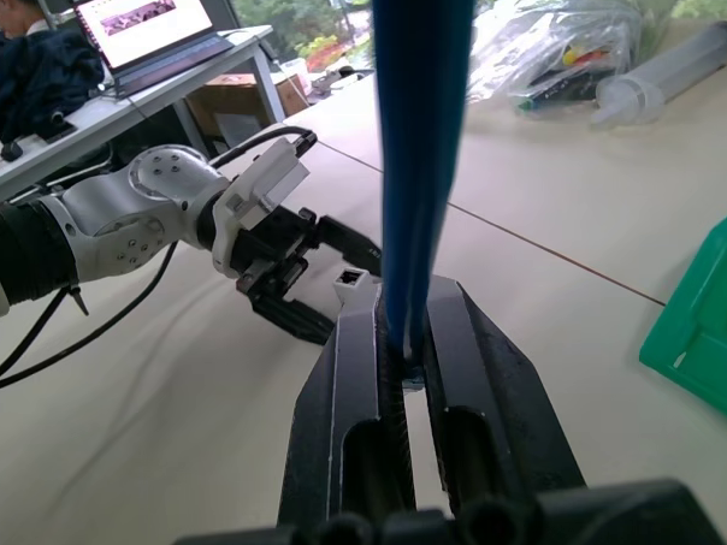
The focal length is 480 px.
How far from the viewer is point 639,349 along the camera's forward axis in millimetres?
252

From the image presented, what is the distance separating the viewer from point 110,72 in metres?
1.271

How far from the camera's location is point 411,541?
53mm

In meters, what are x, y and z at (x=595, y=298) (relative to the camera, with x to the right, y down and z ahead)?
(0.140, 0.016, 0.285)

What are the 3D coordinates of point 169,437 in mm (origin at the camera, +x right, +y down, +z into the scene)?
(-122, 104, 295)

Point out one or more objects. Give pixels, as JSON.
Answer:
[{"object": "blue cable", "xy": [420, 158]}]

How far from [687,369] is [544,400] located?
0.215m

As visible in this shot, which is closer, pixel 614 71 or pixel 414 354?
pixel 414 354

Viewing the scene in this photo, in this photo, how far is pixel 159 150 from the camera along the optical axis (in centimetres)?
34.0

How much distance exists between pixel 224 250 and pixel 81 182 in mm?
107

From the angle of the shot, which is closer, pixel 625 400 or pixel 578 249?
pixel 625 400

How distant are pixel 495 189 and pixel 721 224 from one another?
0.588ft

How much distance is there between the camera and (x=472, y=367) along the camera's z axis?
67 millimetres

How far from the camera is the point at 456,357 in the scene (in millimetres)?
68

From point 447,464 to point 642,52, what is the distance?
58.0 cm

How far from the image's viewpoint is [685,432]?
0.699 ft

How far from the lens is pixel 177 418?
30.3cm

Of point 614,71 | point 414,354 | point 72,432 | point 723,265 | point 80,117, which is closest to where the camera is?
point 414,354
